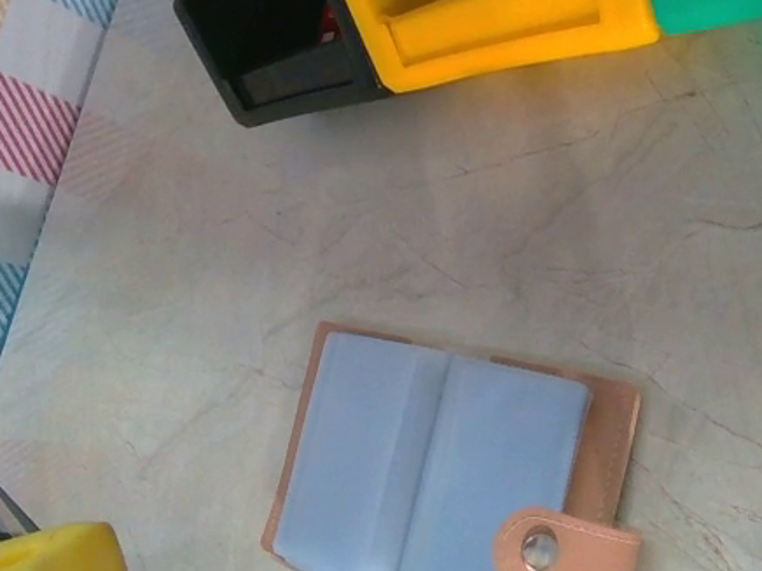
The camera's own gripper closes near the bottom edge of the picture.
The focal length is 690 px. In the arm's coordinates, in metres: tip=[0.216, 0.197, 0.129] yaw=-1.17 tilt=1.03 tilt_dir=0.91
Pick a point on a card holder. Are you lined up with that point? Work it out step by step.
Card holder: at (434, 460)
Going straight down, the gripper lands at: (750, 563)
Offset right in the picture ≈ -0.099 m
Offset up in the picture ≈ 0.035 m
Picture right, in the arm's axes = (cos(yaw), sin(yaw)) = (cos(-1.17), sin(-1.17)) = (0.390, -0.921)
Picture up, in the arm's axes = (-sin(yaw), cos(yaw)) = (0.921, 0.390)
Move = offset right * picture right + offset up * picture up = -0.099 * (0.390, -0.921) + 0.035 * (0.921, 0.390) = (-0.006, 0.105) m
Goal = tip + move = (0.216, 0.197) + (-0.006, 0.105) = (0.210, 0.302) m
Distance to move = sqrt((-0.006)^2 + 0.105^2) = 0.105 m
Lined up (within 0.02 m)? 0.105 >= 0.02, so no
